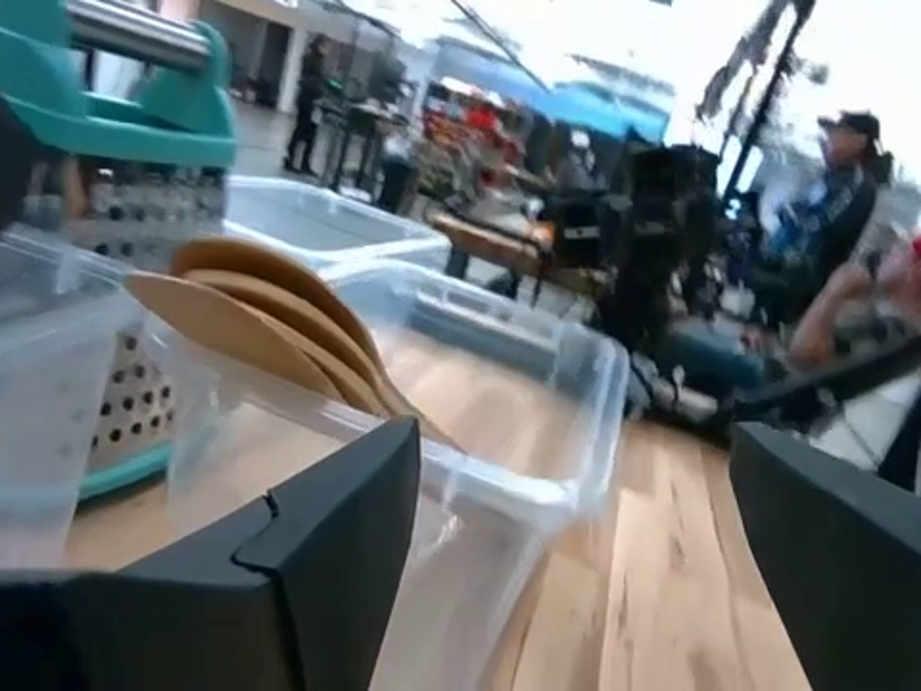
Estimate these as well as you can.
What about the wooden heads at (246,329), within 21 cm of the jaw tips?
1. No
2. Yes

2. Yes

